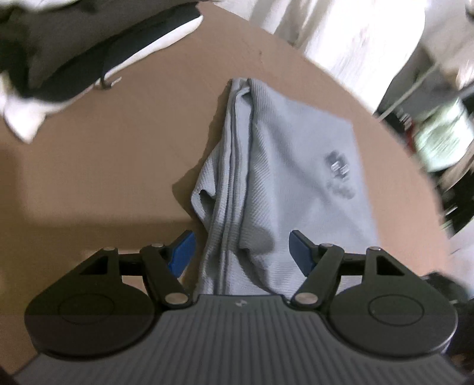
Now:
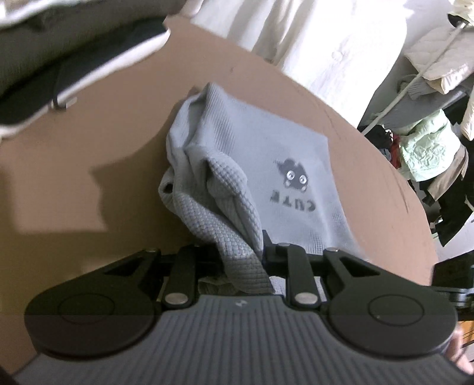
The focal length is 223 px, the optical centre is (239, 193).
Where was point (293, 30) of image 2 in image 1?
[315, 15]
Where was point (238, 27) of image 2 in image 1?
[261, 10]
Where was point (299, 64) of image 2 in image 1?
[321, 48]
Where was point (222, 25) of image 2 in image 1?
[244, 6]
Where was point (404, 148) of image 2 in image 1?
[420, 135]
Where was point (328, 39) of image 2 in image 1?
[349, 26]
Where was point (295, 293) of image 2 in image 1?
on the gripper
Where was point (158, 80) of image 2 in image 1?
[197, 63]
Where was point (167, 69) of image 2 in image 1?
[203, 53]
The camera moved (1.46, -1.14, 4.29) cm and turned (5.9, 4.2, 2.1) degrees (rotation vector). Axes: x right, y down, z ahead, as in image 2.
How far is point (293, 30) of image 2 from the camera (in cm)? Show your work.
Match in image 1: (315, 15)
Lens distortion: too large to triangulate
Depth ≈ 62.6 cm
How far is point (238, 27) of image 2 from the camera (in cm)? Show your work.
Match in image 1: (261, 10)
Lens distortion: too large to triangulate
Depth ≈ 68.0 cm
